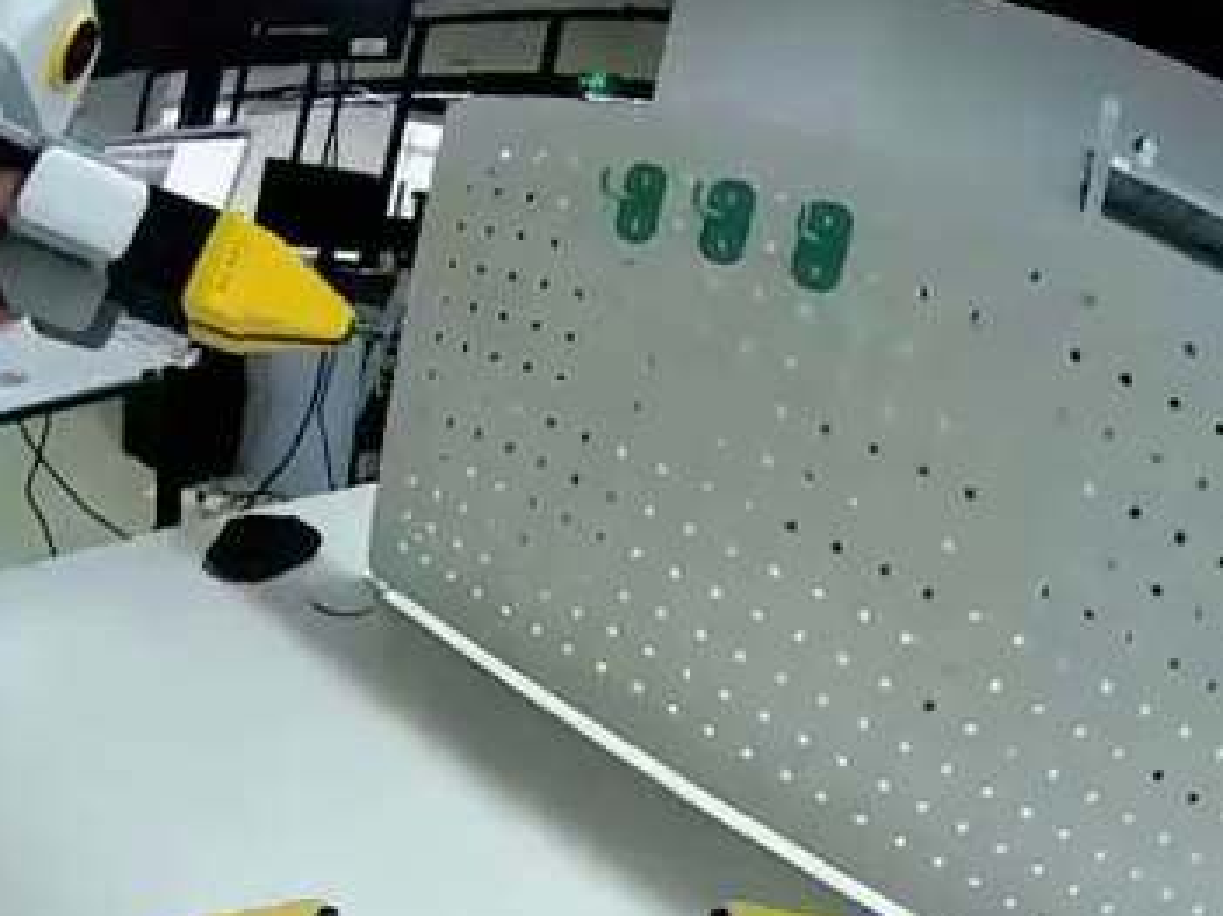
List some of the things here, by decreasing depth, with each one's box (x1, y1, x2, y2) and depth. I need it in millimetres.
1. black computer monitor: [258, 160, 397, 251], 2592 mm
2. black computer mouse: [202, 515, 321, 582], 561 mm

